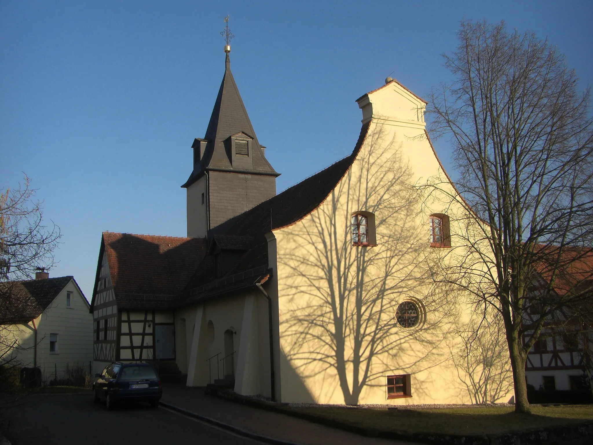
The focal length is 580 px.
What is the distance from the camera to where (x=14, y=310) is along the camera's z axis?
10.7 metres

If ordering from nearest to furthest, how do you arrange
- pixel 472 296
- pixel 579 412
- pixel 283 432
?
1. pixel 283 432
2. pixel 579 412
3. pixel 472 296

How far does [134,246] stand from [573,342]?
66.8ft

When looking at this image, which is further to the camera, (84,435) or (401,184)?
(401,184)

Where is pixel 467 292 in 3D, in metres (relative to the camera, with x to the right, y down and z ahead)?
(5.55, 2.27, 18.73)

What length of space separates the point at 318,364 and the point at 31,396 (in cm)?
811

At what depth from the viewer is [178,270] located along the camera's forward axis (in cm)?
2866

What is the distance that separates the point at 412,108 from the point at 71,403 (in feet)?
49.8

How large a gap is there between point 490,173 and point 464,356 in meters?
6.85

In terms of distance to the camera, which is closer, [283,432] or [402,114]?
[283,432]

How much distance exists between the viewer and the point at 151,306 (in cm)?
2575

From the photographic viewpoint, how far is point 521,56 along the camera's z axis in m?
14.8

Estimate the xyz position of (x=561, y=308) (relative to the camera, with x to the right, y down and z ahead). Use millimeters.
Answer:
(6155, 2009, 13398)

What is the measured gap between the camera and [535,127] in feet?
47.6

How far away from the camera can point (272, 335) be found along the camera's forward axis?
17.0 meters

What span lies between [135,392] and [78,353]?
63.2 ft

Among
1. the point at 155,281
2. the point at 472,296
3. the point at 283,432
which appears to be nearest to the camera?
the point at 283,432

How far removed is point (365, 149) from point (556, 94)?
19.9 ft

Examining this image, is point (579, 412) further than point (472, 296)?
No

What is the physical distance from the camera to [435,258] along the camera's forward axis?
1894 centimetres

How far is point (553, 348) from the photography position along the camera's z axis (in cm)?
2848

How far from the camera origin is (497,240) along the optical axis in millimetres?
14594

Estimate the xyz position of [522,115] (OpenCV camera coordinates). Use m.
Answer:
(5.75, -2.73, 14.69)
